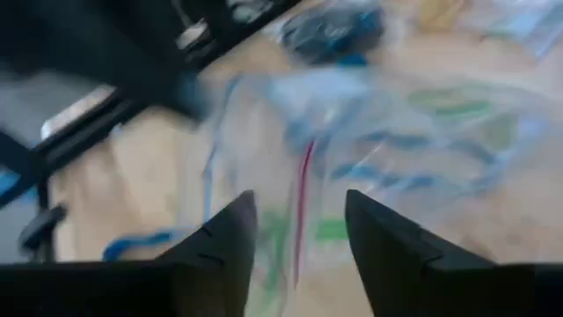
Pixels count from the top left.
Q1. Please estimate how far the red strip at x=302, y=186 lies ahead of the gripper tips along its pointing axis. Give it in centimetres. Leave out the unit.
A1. 14.7

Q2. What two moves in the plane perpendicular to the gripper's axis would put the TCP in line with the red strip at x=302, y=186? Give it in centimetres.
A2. 1.0 to the right, 6.3 down

